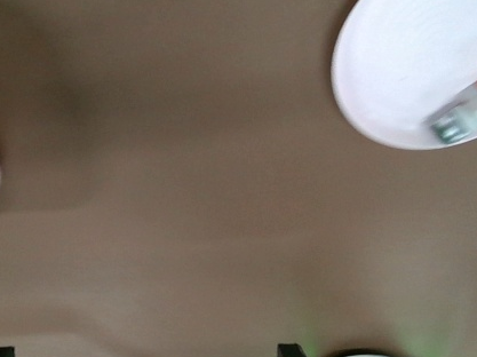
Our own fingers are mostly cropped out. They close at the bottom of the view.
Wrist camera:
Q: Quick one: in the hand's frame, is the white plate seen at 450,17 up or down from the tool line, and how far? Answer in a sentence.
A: In the tool frame, the up-or-down offset from the tool line to the white plate seen at 450,17 is 0.179 m up.
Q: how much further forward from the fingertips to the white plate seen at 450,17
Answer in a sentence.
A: The forward distance from the fingertips along the approach axis to the white plate seen at 450,17 is 0.219 m.
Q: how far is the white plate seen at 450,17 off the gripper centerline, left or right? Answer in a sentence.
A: I need to move sideways to line up with the white plate seen at 450,17, and the move is 0.239 m to the right.
